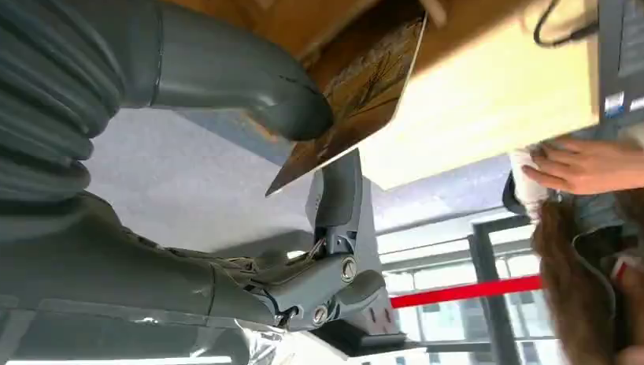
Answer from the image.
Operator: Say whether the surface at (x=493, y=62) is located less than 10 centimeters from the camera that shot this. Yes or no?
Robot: No
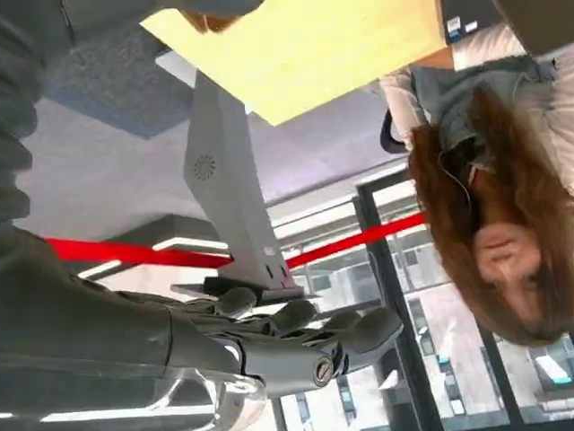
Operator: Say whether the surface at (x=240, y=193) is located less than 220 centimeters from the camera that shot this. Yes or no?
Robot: Yes
